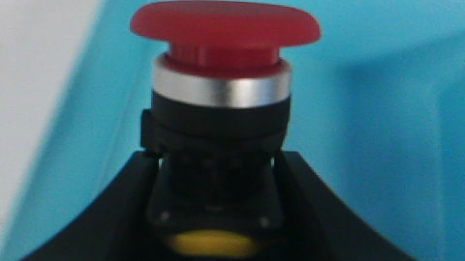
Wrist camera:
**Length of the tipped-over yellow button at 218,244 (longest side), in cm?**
around 1.6 cm

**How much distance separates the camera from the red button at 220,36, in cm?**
I'd say 8.2 cm.

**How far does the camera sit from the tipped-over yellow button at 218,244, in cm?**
About 8.3 cm from the camera.

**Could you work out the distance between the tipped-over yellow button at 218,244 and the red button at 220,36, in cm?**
Roughly 3.6 cm in a straight line.

